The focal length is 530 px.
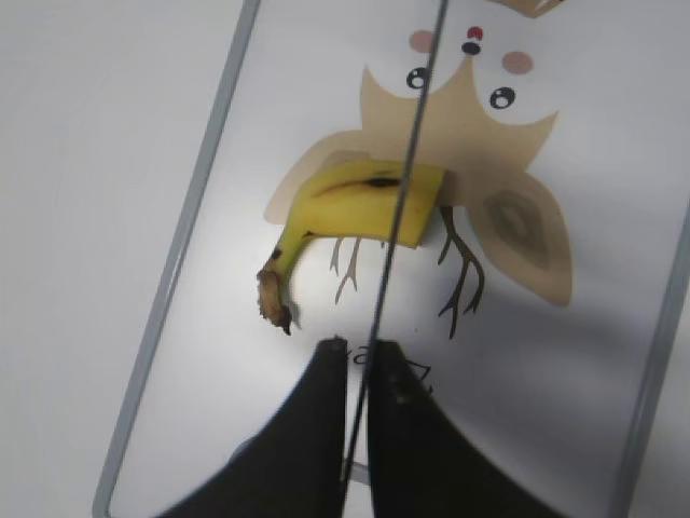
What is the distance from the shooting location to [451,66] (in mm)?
242

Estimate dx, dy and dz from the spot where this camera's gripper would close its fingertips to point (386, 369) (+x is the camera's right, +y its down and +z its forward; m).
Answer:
(0.005, -0.008, -0.018)

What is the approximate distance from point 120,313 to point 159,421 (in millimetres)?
55

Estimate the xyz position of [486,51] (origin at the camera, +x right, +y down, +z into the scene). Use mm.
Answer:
(63, -86, 241)

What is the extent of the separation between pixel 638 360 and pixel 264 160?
18.7 centimetres

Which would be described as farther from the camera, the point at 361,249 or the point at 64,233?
the point at 64,233

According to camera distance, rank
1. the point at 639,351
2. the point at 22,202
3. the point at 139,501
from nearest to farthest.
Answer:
the point at 639,351
the point at 139,501
the point at 22,202

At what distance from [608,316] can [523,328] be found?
36 mm

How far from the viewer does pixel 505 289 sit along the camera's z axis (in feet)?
0.767

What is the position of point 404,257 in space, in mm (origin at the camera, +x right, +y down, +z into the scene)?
(26, 7, 240)

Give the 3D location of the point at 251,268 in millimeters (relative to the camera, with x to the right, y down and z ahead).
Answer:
(-45, 12, 249)

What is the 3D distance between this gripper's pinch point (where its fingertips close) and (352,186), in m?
0.111

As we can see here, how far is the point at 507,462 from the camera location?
231mm

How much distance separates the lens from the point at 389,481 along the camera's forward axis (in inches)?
2.69

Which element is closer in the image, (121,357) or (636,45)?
(636,45)

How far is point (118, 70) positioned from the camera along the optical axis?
0.267 m

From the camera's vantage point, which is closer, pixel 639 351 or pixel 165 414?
pixel 639 351

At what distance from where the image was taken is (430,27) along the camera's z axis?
24.5cm

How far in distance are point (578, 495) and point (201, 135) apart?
0.235 m

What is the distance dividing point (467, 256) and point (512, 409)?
6.9 centimetres

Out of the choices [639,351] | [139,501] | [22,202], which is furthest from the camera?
[22,202]

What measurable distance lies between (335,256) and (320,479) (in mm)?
175

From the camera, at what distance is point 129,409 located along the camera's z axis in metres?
0.253

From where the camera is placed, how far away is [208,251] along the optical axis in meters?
0.252

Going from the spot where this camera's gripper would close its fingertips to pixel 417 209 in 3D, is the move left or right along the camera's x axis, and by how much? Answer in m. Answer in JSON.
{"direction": "right", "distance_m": 0.025}

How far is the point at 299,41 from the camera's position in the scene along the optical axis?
252 millimetres

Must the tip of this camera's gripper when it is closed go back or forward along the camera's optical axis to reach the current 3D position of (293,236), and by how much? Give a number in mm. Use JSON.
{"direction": "forward", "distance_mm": 110}
